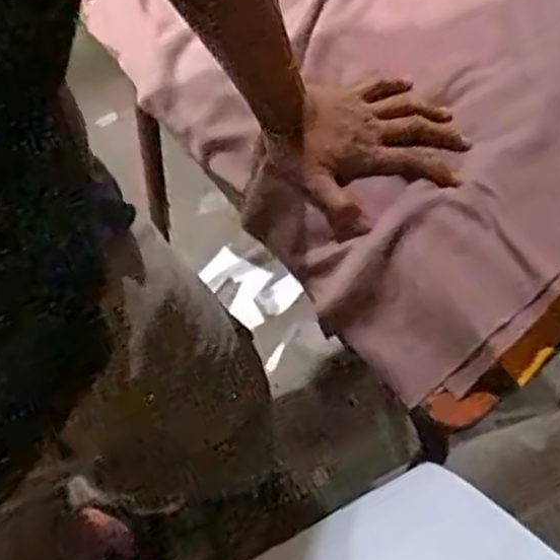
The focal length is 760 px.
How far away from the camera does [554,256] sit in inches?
24.33

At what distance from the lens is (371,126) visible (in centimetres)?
67.2

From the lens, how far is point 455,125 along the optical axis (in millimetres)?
694

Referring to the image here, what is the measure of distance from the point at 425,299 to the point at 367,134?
0.530ft

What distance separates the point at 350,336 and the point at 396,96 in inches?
9.52

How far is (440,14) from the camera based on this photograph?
762mm

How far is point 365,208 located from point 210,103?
0.179 metres

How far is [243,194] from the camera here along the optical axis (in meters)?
0.676

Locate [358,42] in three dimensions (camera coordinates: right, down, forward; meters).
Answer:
(0.077, -0.233, 0.717)

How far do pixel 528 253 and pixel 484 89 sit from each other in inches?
7.49

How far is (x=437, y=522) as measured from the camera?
0.456 meters

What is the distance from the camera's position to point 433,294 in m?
0.604

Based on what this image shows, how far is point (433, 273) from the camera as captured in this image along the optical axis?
24.02 inches

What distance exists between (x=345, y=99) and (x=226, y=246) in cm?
87.5

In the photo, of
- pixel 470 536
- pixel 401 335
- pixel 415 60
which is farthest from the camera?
pixel 415 60

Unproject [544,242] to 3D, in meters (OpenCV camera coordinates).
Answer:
(0.221, -0.032, 0.624)

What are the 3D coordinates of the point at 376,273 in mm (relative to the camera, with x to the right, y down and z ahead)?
(79, -7, 613)

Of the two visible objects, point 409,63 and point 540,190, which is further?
point 409,63

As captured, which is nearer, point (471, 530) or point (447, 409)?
point (471, 530)

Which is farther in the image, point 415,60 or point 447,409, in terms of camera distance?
point 415,60

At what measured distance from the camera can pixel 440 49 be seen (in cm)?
74.2

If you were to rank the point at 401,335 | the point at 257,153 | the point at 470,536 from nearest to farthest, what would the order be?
the point at 470,536 → the point at 401,335 → the point at 257,153

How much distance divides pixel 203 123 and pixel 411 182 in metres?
0.201
